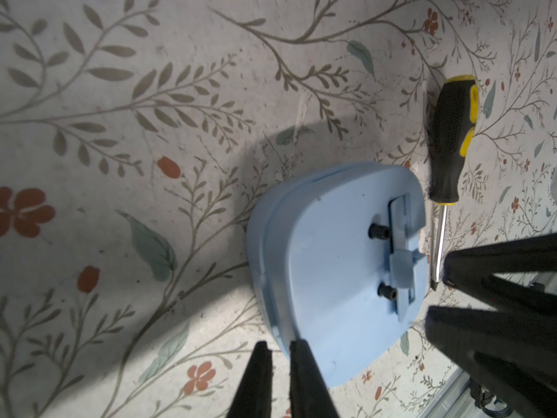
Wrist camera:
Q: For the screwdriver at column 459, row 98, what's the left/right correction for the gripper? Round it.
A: 12 cm right to line up with the screwdriver at column 459, row 98.
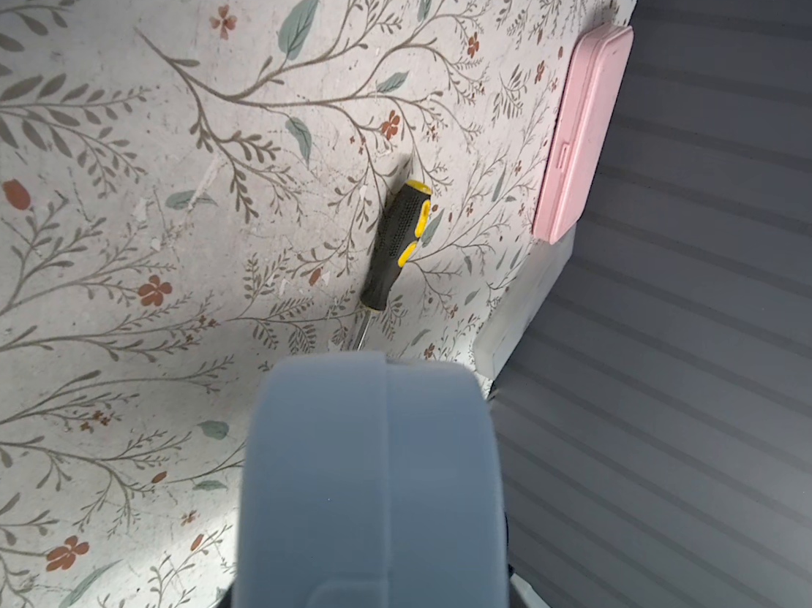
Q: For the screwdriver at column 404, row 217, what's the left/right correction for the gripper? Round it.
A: 3 cm right to line up with the screwdriver at column 404, row 217.
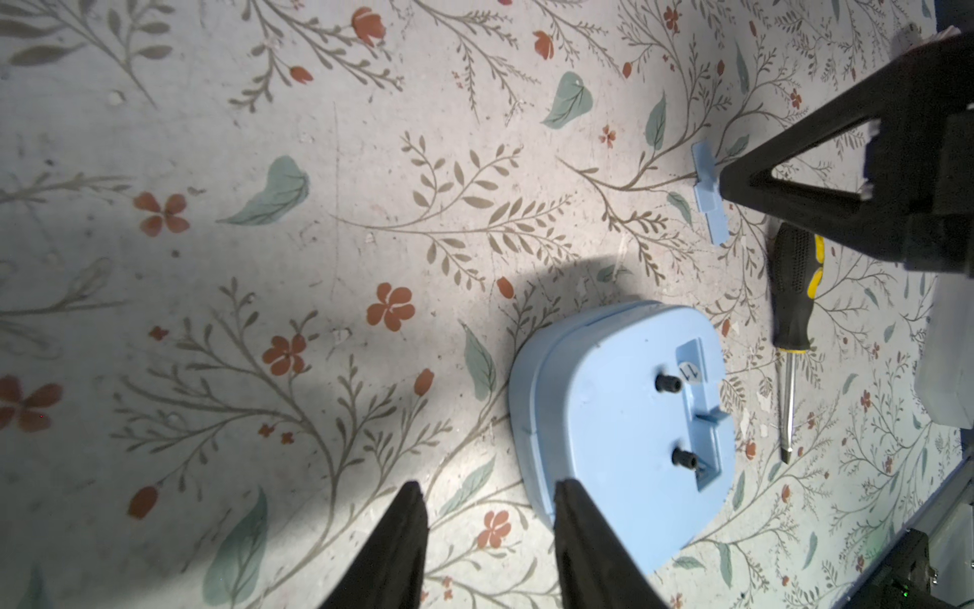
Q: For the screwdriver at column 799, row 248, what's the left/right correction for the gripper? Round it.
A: 20 cm right to line up with the screwdriver at column 799, row 248.
